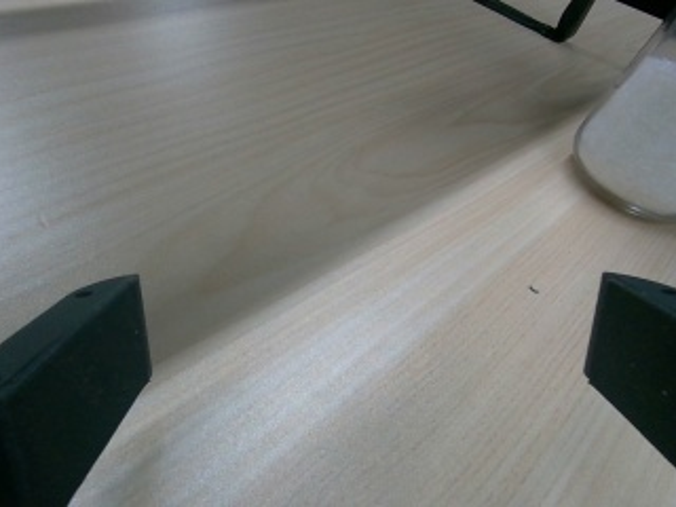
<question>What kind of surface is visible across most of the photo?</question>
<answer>The photo mostly shows a light-coloured surface with a wood-grain pattern.</answer>
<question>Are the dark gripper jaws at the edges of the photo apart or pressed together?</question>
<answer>The gripper jaws are apart, with a wide gap between them.</answer>
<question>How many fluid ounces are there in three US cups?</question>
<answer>There are 24 US fluid ounces in three US cups.</answer>
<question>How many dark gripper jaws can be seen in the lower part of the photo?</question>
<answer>Two dark gripper jaws can be seen, one on each side.</answer>
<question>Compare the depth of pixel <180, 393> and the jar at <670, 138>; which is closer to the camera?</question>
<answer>pixel <180, 393></answer>
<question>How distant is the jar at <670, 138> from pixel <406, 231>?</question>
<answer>11.8cm</answer>
